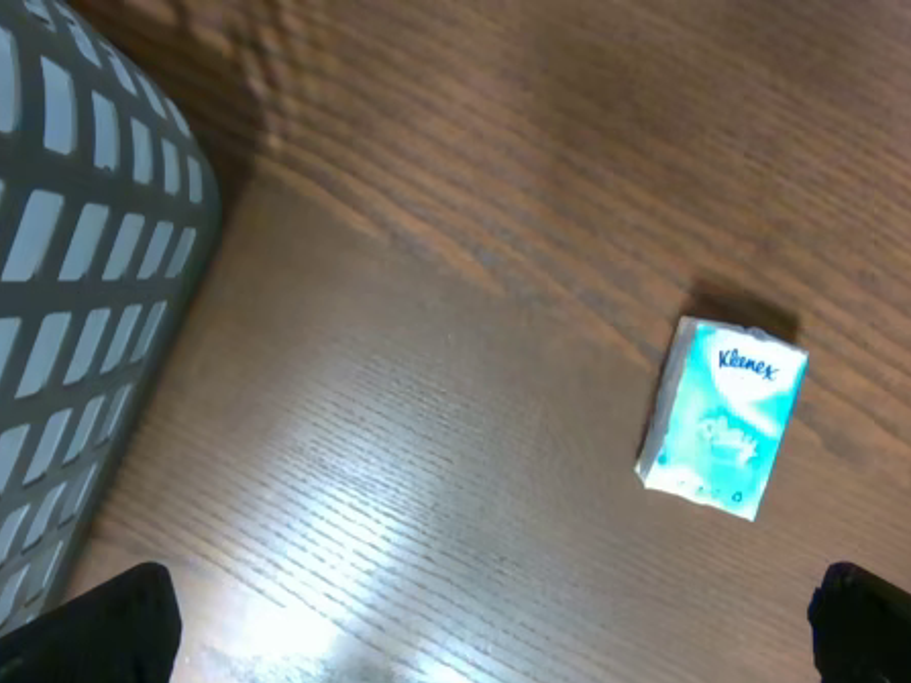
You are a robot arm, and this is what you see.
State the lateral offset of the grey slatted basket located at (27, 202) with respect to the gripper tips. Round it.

Left: 4 in

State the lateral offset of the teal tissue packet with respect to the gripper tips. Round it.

Right: 4 in

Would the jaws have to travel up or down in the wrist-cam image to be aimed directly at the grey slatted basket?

Up

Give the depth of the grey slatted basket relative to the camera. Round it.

6 in

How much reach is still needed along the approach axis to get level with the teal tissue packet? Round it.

7 in

